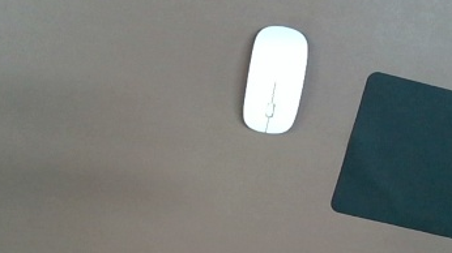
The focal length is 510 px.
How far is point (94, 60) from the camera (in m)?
0.538
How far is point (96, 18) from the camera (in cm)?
52.8
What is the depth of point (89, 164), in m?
0.563
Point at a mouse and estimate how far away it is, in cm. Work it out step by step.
Position in the image: (274, 80)
Endpoints: (265, 133), (284, 27)
Size in the image = sqrt((284 - 265)^2 + (133 - 27)^2) = 108 px
True size ≈ 11.4 cm
Depth = focal length * true size / size in the image = 510 * 11.4 / 108 = 53.8 cm
